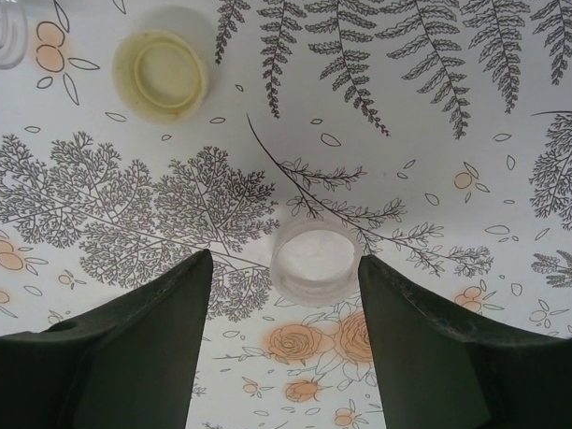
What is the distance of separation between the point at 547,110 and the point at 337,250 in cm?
9.9

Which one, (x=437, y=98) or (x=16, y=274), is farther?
(x=16, y=274)

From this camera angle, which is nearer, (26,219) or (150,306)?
(150,306)

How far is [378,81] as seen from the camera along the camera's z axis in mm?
133

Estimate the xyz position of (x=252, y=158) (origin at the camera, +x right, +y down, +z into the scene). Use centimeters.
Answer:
(-1.3, -2.2, 14.7)

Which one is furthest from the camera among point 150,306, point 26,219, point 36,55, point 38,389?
point 26,219

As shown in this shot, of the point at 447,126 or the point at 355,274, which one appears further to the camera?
the point at 355,274

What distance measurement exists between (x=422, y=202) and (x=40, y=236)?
0.17m

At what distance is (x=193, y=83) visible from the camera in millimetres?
132

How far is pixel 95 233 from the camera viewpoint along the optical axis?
162 millimetres

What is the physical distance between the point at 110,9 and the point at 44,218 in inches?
3.60

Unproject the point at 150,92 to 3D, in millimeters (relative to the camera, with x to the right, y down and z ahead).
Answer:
(-49, -44, 133)

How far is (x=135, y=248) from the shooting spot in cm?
16.6

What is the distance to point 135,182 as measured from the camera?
15.1cm

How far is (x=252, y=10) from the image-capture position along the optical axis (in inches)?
4.80

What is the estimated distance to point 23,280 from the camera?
0.17m

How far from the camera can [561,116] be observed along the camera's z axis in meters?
0.14

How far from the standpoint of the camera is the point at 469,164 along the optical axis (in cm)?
14.8

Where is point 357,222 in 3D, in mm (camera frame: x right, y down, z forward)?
(31, 4, 161)

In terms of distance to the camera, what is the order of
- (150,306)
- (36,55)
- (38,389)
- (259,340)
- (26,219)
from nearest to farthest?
(38,389) < (150,306) < (36,55) < (26,219) < (259,340)

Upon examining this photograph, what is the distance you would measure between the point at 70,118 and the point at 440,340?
5.66 inches

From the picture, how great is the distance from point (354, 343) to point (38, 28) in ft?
0.63

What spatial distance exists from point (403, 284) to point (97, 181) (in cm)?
12.4
